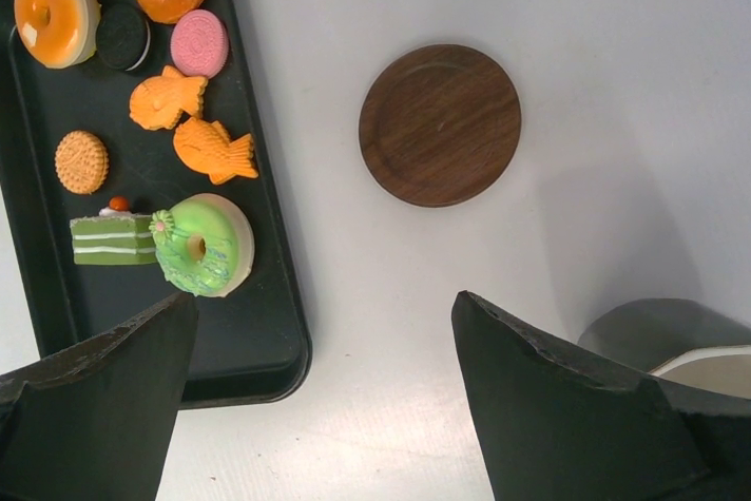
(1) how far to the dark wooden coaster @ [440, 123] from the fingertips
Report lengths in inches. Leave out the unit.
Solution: 5.8
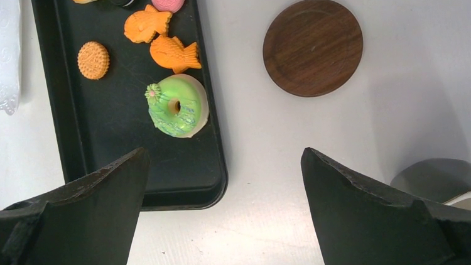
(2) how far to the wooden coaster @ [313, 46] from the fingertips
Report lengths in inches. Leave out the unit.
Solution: 6.0
